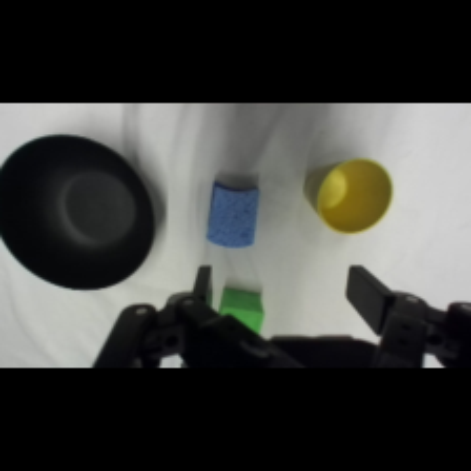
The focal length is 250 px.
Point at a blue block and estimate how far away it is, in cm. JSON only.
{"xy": [232, 219], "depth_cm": 30.6}
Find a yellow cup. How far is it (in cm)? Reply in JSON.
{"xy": [352, 196], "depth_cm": 32.3}
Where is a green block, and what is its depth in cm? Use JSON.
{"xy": [247, 308], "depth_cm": 33.8}
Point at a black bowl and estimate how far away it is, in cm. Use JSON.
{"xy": [74, 213], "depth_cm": 33.4}
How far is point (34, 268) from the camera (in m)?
0.301
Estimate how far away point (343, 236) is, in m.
0.357
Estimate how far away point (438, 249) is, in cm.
36.7
